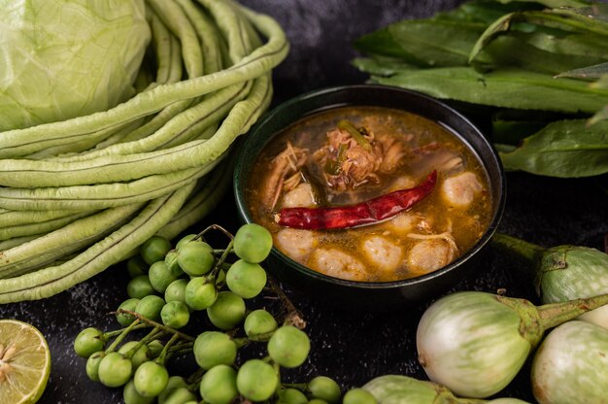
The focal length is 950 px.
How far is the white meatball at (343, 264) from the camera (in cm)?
47.7
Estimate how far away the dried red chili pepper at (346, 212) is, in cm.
49.6
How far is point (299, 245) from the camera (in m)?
0.49
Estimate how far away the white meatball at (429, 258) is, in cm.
47.8
